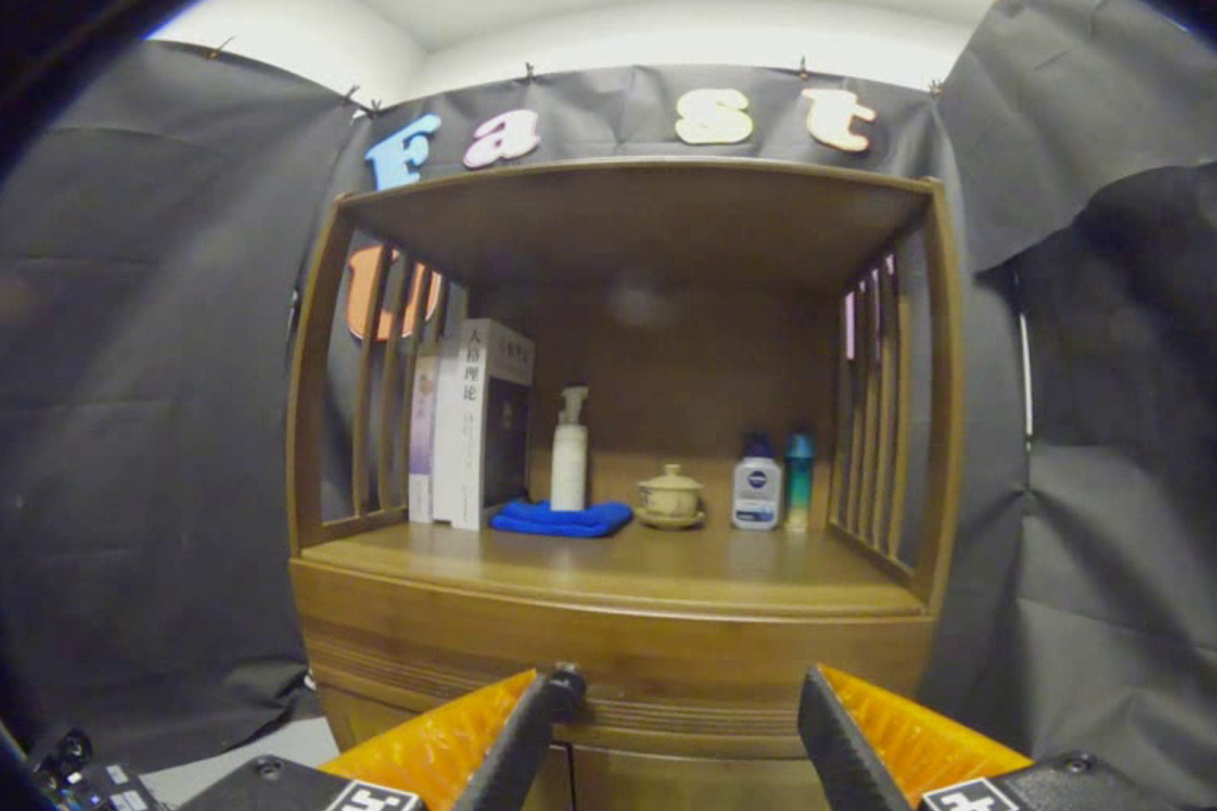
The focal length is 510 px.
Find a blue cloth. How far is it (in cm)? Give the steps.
Location: (527, 514)
Opposite edges: (494, 518), (629, 520)
Size in pixels = sqrt((629 - 494)^2 + (520 - 518)^2) = 135 px
Actual size ≈ 17.6 cm
Distance from the camera = focal length * actual size / size in pixels = 510 * 17.6 / 135 = 66.5 cm
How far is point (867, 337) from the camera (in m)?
0.56
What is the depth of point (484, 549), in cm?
49.9
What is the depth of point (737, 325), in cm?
80.9
